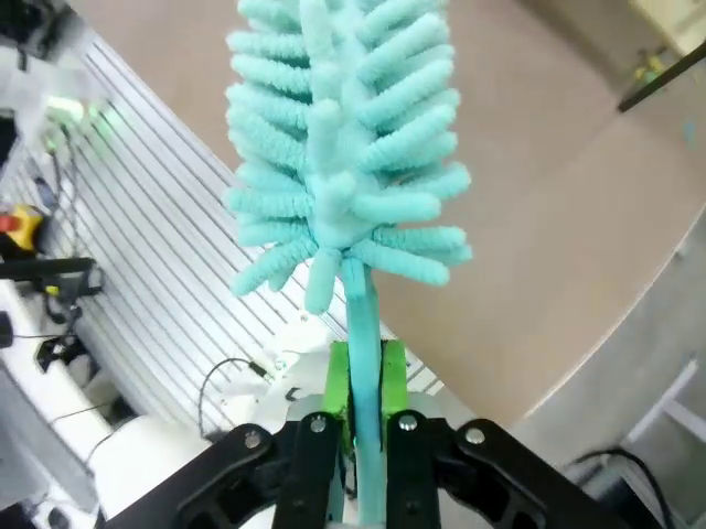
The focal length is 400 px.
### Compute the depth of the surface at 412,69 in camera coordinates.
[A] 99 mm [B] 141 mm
[A] 99 mm

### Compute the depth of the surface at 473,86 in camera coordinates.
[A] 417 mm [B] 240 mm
[A] 417 mm

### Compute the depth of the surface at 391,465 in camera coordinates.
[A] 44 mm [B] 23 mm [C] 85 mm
[C] 85 mm

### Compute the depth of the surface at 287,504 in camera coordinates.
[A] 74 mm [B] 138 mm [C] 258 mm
[A] 74 mm

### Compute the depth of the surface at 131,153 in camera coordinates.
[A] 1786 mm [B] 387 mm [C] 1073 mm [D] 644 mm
[D] 644 mm

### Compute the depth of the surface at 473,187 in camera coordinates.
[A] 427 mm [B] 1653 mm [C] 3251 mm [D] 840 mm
[A] 427 mm

